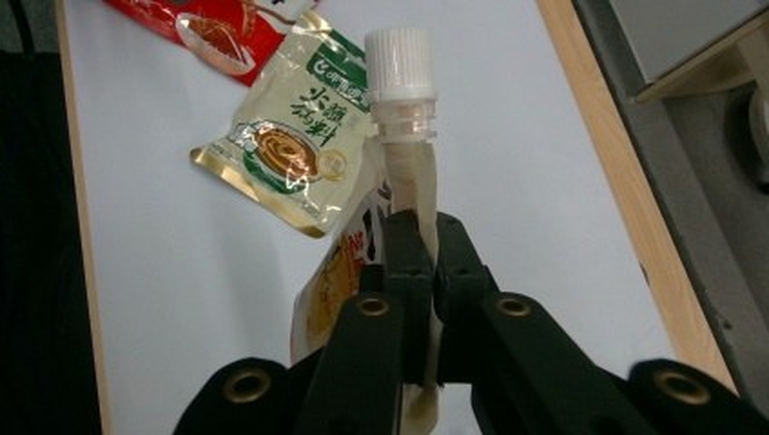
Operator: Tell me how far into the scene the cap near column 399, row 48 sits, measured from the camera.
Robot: 10.2cm
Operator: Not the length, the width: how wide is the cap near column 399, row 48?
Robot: 1.7cm
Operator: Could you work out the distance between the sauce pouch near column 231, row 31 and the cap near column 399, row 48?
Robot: 29.8cm
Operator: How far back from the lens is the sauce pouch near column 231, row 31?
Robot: 34.0cm
